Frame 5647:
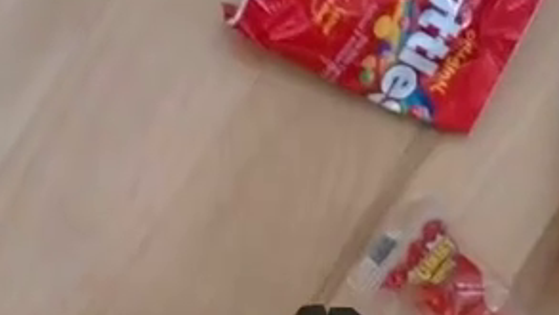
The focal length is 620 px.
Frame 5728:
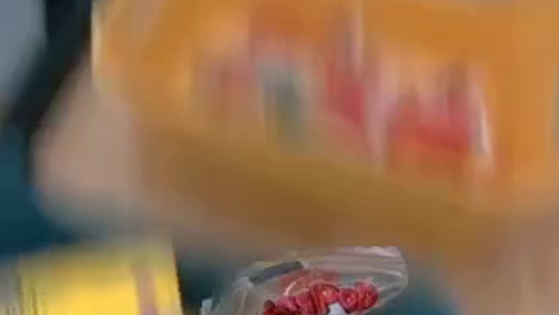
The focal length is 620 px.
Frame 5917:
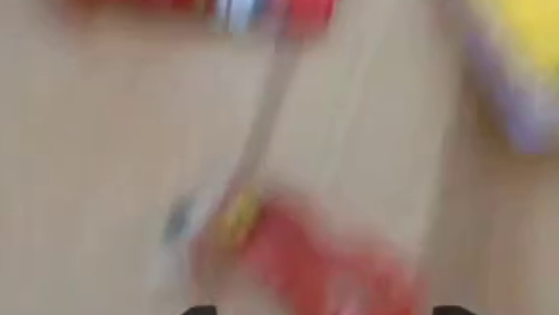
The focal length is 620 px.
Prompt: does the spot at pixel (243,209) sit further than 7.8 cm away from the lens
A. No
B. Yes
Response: B

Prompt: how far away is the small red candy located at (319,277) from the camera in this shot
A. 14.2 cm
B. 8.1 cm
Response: A

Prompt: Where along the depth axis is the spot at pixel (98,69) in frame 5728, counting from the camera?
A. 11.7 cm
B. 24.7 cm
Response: B

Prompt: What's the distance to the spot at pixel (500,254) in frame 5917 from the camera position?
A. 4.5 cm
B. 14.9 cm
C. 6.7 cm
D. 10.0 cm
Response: B

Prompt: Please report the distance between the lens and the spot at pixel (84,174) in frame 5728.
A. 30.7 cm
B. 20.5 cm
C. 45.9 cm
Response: A

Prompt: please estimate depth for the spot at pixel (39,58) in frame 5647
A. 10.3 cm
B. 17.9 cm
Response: B

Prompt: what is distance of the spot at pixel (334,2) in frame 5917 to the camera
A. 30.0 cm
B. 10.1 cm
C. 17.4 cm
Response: C

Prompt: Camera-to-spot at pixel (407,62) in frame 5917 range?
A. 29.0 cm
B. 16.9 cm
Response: B

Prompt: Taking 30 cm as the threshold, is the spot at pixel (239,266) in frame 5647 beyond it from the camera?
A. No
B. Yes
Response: A

